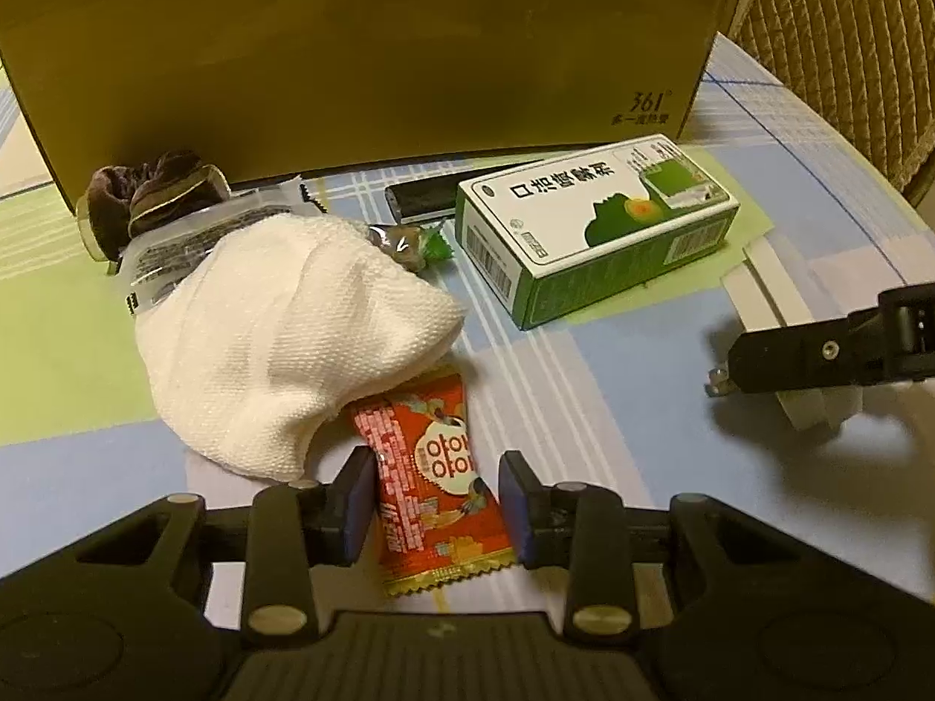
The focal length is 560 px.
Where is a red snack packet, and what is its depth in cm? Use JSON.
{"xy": [441, 517], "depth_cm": 14.6}
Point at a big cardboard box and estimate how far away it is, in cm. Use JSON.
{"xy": [296, 15], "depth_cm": 18.6}
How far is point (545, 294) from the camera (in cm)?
19.4
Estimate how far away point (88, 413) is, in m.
0.175
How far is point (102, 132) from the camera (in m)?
0.202
